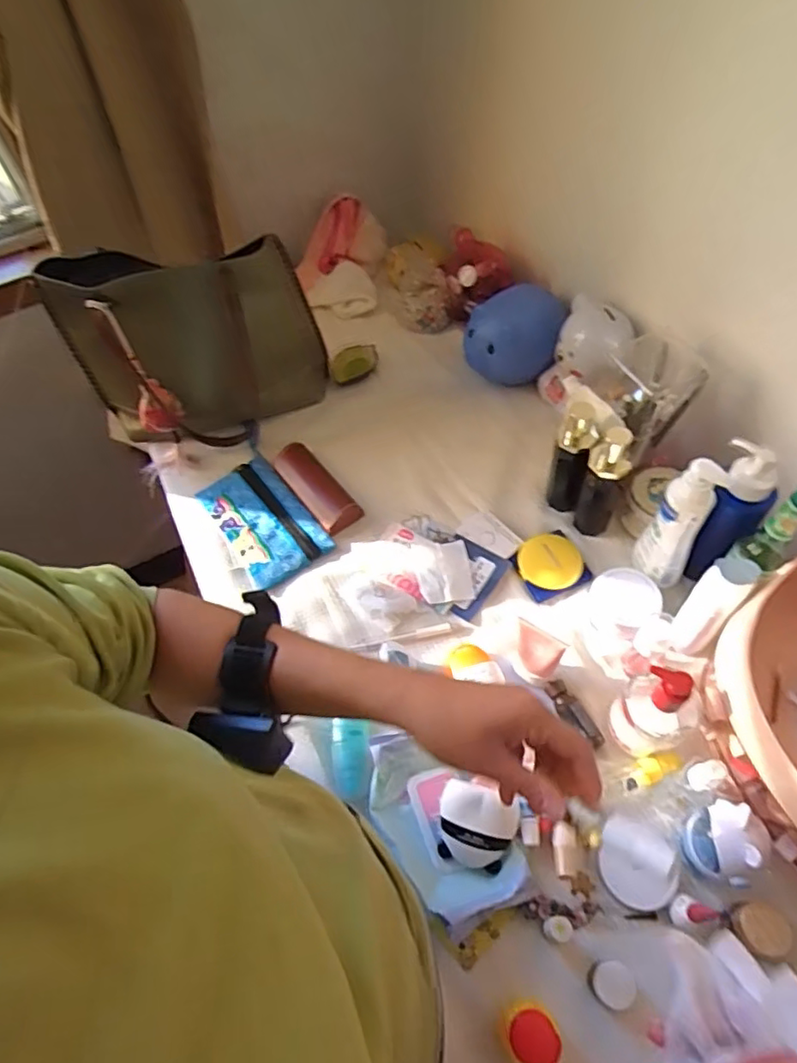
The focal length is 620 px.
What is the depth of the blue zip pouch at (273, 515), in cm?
86.1
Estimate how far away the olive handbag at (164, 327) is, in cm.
86.2
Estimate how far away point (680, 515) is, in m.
0.666
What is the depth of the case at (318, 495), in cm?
88.0
